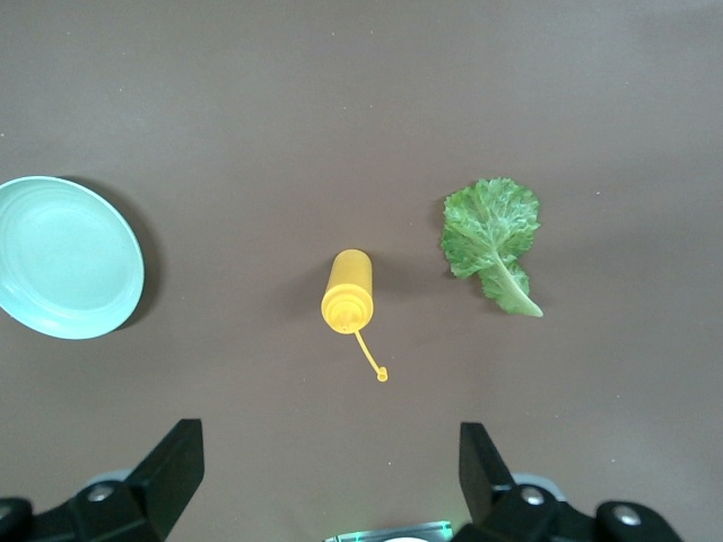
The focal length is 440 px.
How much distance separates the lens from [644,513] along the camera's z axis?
0.308 feet

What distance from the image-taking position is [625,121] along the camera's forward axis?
1.547 ft

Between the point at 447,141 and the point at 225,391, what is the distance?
16.81 inches

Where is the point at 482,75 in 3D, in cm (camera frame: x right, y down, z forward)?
(12.5, -20.9, 45.9)

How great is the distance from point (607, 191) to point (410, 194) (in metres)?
0.23

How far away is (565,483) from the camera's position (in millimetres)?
632

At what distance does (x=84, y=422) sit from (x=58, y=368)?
8.8cm

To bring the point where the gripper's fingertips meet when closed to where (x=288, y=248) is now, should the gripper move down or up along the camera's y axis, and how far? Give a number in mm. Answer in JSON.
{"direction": "up", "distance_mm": 88}

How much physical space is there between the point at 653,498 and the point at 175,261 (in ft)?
2.46

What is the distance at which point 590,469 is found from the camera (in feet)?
2.04

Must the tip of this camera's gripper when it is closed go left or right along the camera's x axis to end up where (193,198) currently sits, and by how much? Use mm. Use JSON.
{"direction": "left", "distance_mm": 187}

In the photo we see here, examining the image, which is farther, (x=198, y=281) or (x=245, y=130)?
(x=198, y=281)

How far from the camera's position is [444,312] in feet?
1.80

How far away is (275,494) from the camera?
644 millimetres

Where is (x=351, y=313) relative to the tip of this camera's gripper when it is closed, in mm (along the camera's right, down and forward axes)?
(0, -24, 222)

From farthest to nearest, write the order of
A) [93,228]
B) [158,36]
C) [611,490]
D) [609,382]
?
1. [611,490]
2. [609,382]
3. [93,228]
4. [158,36]

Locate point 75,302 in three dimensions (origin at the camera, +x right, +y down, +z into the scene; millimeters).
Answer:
(-363, 37, 543)

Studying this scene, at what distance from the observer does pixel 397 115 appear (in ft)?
1.55

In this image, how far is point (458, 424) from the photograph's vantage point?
0.60 m

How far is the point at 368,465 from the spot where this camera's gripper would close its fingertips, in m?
0.51

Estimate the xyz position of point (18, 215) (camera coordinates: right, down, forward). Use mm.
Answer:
(-404, -68, 505)

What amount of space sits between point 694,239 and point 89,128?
707 millimetres

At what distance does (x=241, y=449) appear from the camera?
24.37 inches

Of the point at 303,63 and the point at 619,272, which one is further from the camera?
the point at 619,272

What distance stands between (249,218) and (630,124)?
43.9cm

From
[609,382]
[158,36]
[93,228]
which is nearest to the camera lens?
[158,36]

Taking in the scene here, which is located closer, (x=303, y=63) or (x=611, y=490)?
(x=303, y=63)
